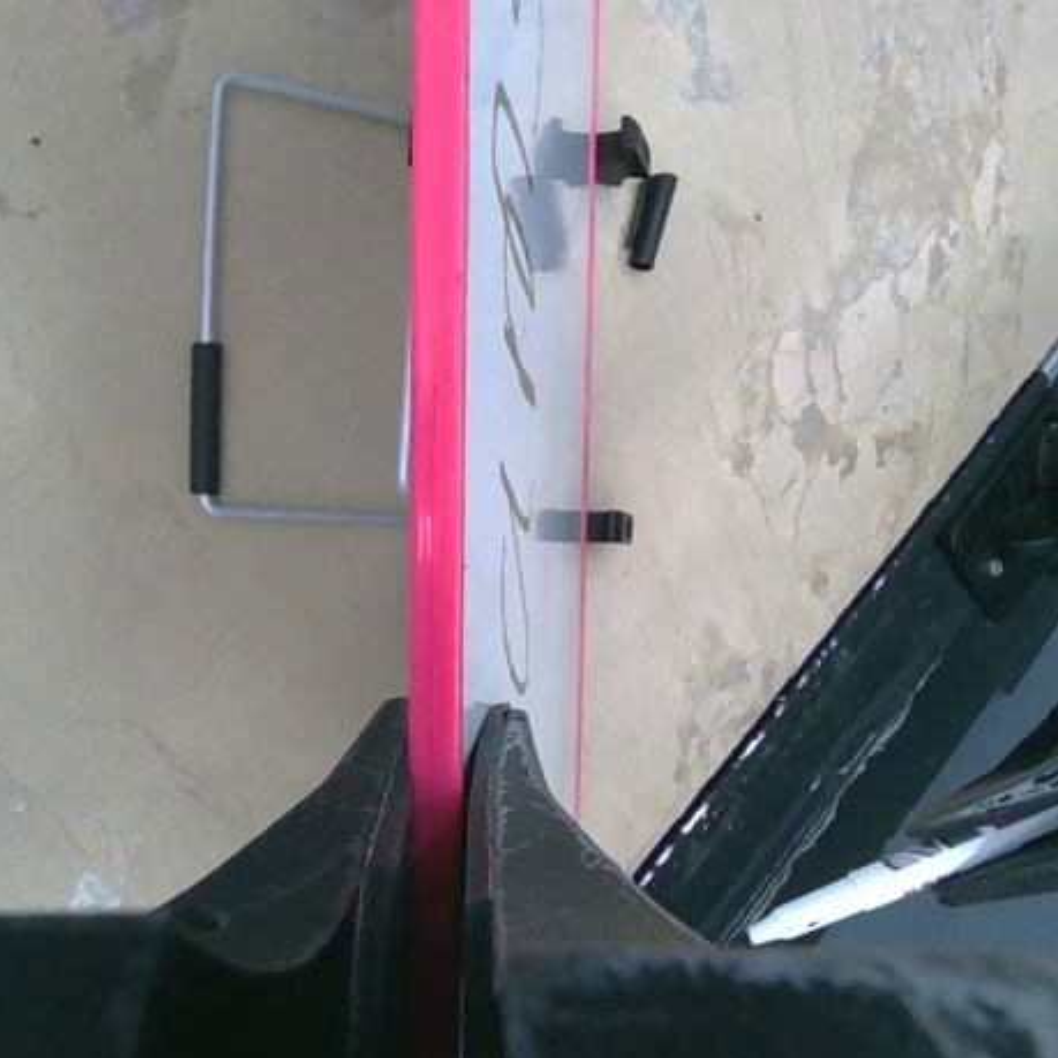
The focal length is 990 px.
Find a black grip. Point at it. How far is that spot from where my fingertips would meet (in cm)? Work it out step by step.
Where the fingertips would meet: at (451, 724), depth ~ 14.8 cm
Black grip: at (206, 351), depth ~ 34.3 cm
Ahead = object depth - fingertip depth = 34.3 - 14.8 = 19.5 cm
Right of the fingertips ~ -9.6 cm
Down from the fingertips ~ -9.7 cm
Distance = sqrt(ahead**2 + right**2 + down**2) = sqrt(19.5**2 + (-9.6)**2 + (-9.7)**2) = 23.8 cm
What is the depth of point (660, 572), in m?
0.452
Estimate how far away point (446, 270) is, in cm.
10.6
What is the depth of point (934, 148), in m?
0.518
